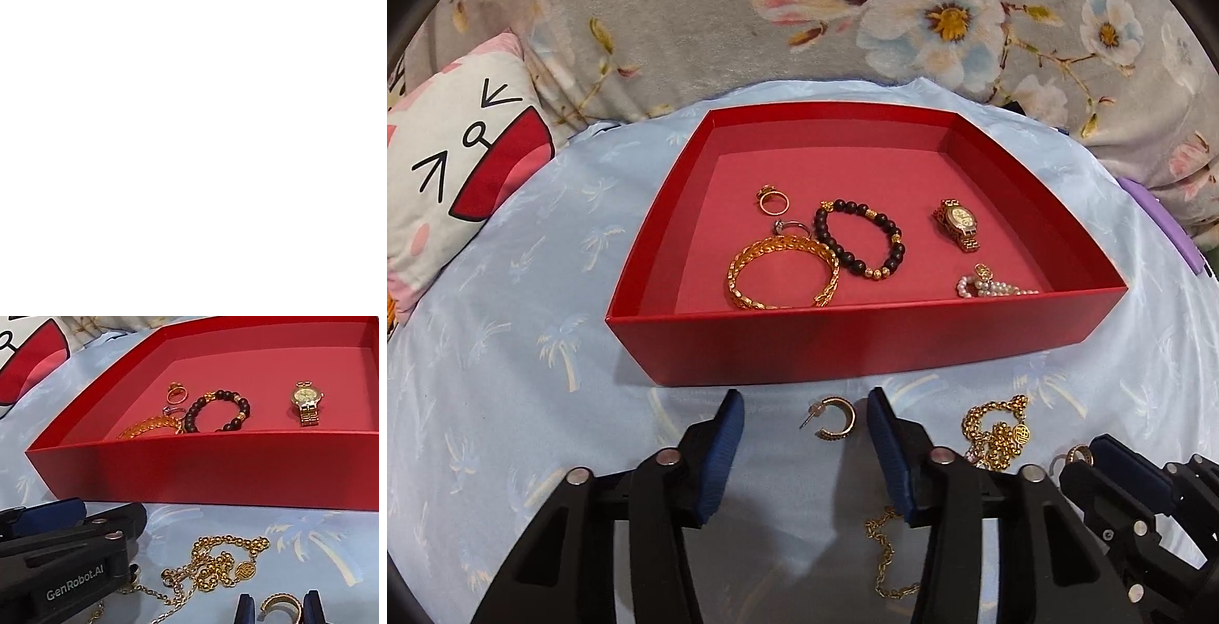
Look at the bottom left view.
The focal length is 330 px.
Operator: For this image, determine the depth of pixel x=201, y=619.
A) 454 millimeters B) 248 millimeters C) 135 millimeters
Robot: C
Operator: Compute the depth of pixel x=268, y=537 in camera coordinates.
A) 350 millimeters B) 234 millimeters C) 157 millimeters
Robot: C
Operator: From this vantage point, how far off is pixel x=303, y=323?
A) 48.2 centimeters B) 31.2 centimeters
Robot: B
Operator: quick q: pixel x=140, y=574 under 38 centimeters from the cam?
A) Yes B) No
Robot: A
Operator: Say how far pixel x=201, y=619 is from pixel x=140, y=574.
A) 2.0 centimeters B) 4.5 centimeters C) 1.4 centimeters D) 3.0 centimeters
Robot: B
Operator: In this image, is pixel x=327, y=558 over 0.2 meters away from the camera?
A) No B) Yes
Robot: A
